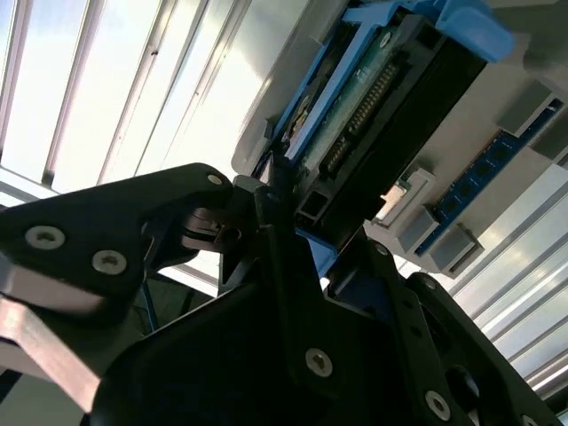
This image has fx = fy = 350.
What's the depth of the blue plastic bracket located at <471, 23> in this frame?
Maybe 3.5 inches.
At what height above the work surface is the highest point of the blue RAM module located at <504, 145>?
It reaches 1.1 inches.
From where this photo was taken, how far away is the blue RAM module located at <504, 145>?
9.5 inches, roughly.
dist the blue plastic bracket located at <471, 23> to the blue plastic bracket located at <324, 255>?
I get 3.2 inches.
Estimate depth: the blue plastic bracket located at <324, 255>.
Its depth is about 4.9 inches.
